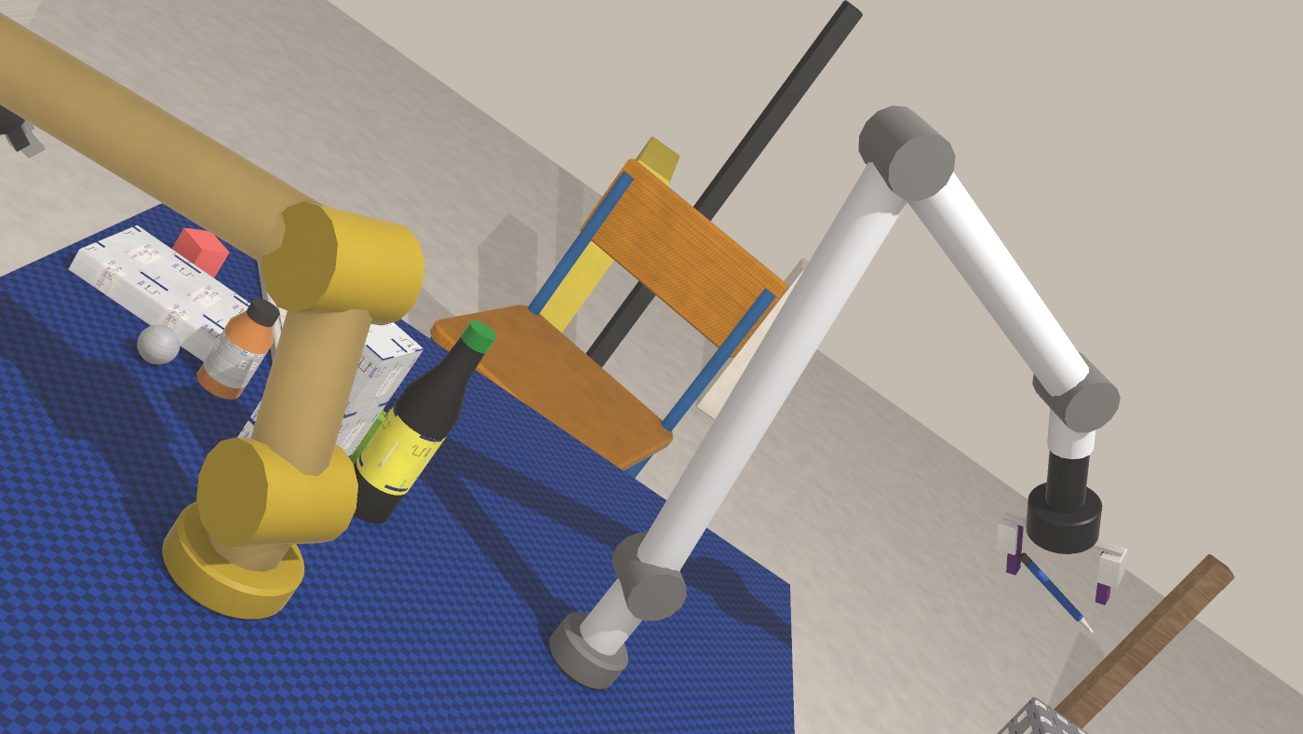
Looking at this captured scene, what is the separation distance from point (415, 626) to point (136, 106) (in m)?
0.520

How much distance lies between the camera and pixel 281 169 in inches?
149.40

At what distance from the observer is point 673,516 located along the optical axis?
1236 mm

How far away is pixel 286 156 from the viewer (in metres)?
3.900

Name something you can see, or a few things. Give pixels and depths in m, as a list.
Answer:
- pen [1054, 590]: 1.453 m
- bottle [239, 350]: 1.292 m

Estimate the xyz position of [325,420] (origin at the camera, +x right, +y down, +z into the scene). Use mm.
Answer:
(-264, 43, 1042)

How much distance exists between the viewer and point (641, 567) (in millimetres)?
1255

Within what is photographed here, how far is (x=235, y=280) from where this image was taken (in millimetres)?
1534

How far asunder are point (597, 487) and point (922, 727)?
204.4cm

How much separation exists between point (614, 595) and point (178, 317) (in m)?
0.537

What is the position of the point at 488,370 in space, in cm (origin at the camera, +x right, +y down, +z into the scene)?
(-29.9, 0.6, 235.3)

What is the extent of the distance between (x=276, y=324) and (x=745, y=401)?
601mm

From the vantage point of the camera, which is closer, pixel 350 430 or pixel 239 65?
pixel 350 430

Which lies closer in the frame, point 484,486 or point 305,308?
point 305,308

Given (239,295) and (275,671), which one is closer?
(275,671)

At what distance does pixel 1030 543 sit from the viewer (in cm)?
554.4

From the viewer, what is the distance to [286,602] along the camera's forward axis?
3.595 feet

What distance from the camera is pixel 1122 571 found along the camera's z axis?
4.574 ft
